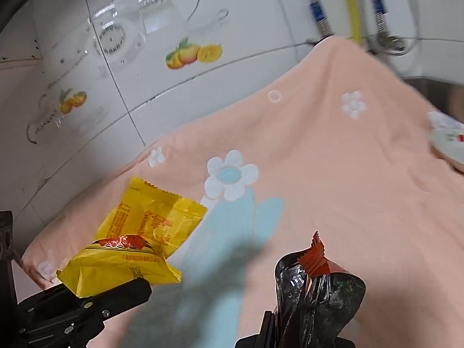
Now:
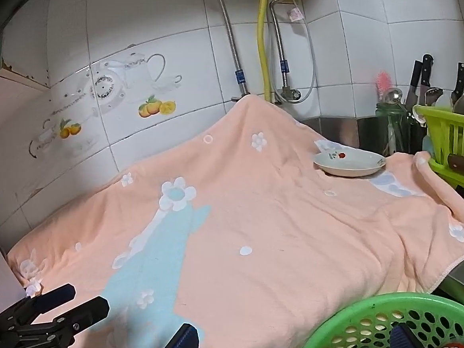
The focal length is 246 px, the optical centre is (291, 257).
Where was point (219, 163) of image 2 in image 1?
[293, 132]
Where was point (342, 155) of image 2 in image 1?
[461, 138]
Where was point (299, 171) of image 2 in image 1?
[416, 159]
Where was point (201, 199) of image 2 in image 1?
[267, 185]
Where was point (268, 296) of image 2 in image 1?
out of view
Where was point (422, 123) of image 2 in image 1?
out of view
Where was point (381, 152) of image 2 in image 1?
out of view
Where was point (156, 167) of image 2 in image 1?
[198, 137]
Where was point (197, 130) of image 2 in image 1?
[258, 83]
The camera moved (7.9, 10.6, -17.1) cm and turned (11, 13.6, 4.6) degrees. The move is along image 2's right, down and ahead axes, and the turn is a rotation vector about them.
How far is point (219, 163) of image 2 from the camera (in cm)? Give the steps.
In image 1: (293, 132)
Lens distortion: too large to triangulate
Depth ≈ 57.0 cm
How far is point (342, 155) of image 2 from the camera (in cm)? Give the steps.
In image 1: (461, 138)
Lens distortion: too large to triangulate
Depth ≈ 62.8 cm
